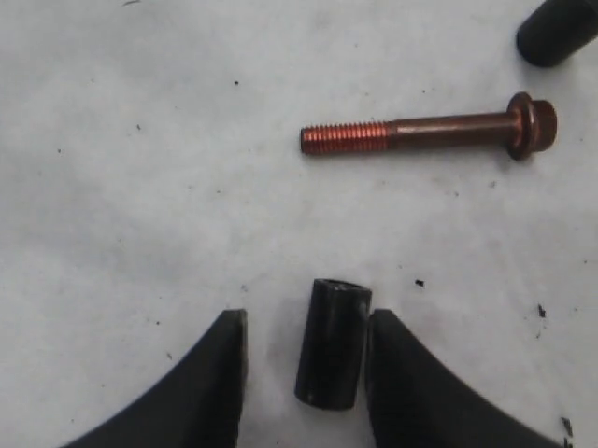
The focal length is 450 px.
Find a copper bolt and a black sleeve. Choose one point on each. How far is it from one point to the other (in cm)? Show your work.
Copper bolt: pixel (430, 131), depth ≈ 13.1 cm
Black sleeve: pixel (334, 344), depth ≈ 11.9 cm
Difference across the image ≈ 6.4 cm
Depth difference = 13.1 − 11.9 = 1.2 cm
Distance = √(difference across the image² + depth difference²) = √(6.4² + 1.2²) = 6.5 cm
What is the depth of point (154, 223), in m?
0.140
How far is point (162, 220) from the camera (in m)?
0.140
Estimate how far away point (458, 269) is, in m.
0.138
